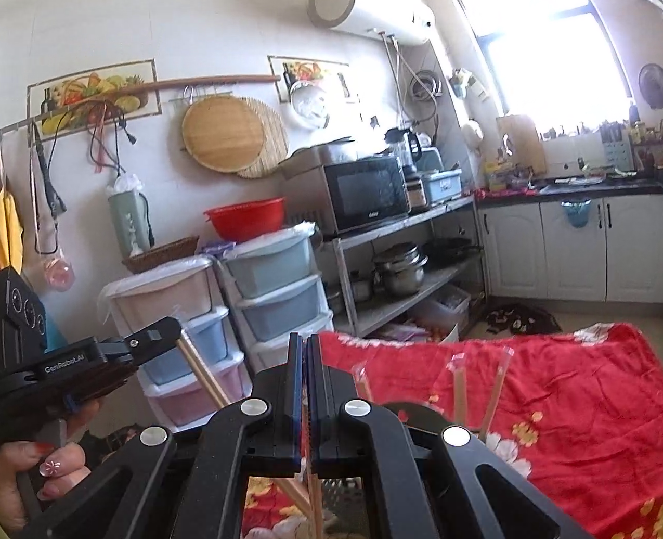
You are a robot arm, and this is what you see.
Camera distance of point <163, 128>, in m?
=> 1.069 meters
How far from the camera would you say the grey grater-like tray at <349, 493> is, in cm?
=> 24.9 centimeters
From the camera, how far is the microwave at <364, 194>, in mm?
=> 1225 millimeters
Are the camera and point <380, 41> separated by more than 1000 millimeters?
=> Yes
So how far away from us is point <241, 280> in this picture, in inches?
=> 38.6 inches
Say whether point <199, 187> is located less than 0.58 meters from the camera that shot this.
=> No
